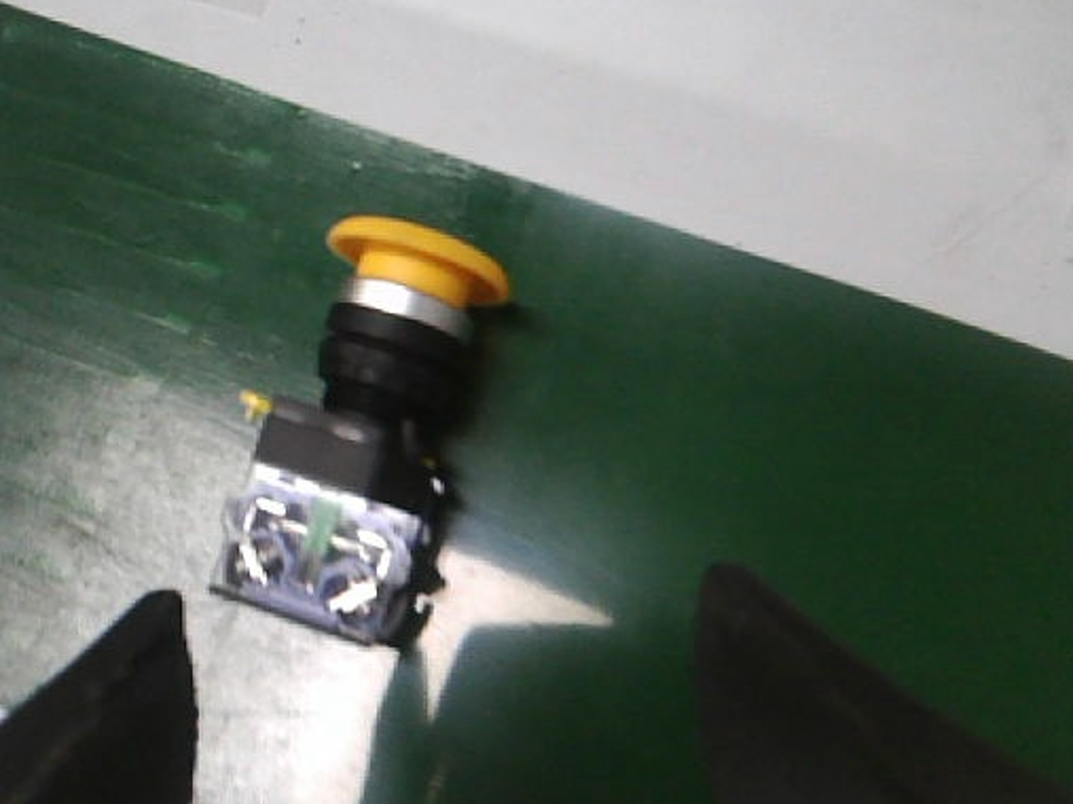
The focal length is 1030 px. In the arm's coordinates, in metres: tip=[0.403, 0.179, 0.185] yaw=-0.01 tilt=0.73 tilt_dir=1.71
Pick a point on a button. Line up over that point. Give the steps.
Button: at (362, 449)
Going straight down, the gripper lands at: (516, 700)
Gap right in the picture: about -0.024 m
Gap up in the picture: about 0.045 m
Picture right, in the arm's axes = (cos(yaw), sin(yaw)) = (cos(-0.01), sin(-0.01)) = (1.000, -0.010)
Picture up, in the arm's axes = (-sin(yaw), cos(yaw)) = (0.010, 1.000)
Move = gap right * picture right + gap up * picture up = -0.024 * (1.000, -0.010) + 0.045 * (0.010, 1.000) = (-0.024, 0.045) m
New position = tip + move = (0.403, 0.179) + (-0.024, 0.045) = (0.379, 0.224) m
Length of the move = sqrt((-0.024)^2 + 0.045^2) = 0.051 m
Already lined up (within 0.02 m)? 0.051 >= 0.02, so no
